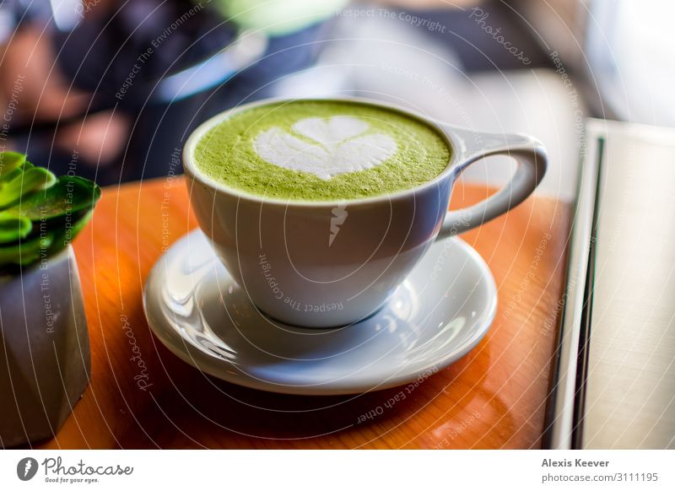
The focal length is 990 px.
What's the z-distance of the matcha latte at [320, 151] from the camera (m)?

The camera is 0.408 m from the matcha latte at [320, 151].

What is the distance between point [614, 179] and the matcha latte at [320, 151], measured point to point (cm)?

About 17.6 cm, straight-line.

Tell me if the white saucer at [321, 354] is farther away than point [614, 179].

no

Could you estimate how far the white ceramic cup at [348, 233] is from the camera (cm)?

Maybe 37.0 cm.

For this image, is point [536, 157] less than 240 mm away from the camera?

no

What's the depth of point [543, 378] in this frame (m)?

It's 0.384 m away.

